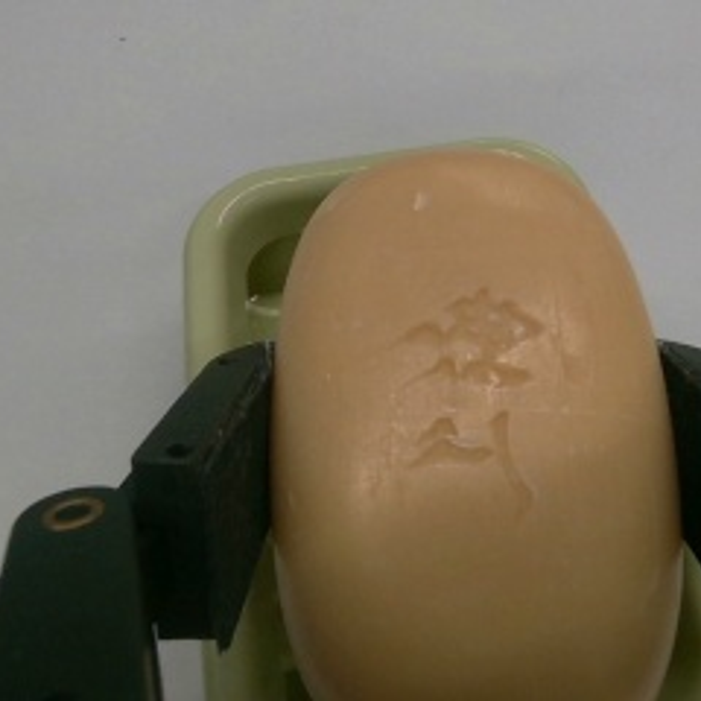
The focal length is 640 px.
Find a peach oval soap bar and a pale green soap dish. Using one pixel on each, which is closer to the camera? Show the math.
Peach oval soap bar: pixel (477, 530), depth ≈ 7.3 cm
Pale green soap dish: pixel (249, 226), depth ≈ 13.5 cm
Comparison: 7.3 < 13.5
Closer: peach oval soap bar
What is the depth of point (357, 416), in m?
0.08
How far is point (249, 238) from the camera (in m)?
0.14
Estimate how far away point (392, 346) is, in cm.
8.0
